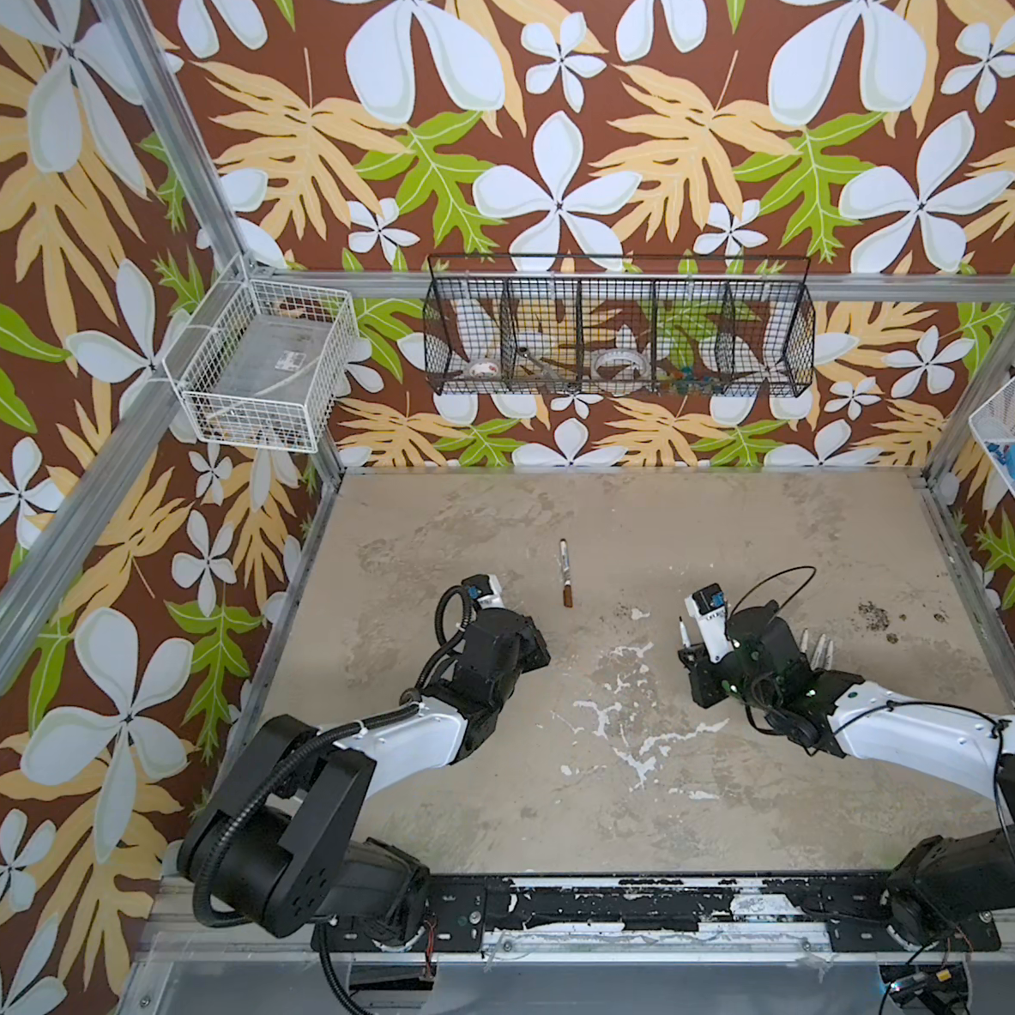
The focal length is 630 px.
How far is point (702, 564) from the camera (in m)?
1.086
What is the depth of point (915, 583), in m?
1.064
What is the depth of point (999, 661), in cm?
99.7
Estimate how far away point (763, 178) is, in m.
0.838
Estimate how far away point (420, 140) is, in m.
0.806
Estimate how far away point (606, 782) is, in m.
0.862
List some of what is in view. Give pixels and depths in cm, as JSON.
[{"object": "black base rail", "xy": [768, 914], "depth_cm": 76.7}, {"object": "black wire basket", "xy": [582, 323], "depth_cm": 98.3}, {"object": "white wire basket", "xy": [265, 366], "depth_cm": 86.9}]
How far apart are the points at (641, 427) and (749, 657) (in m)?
0.597
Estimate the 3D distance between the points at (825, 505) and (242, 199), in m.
1.046
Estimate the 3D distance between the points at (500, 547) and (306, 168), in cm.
61.8
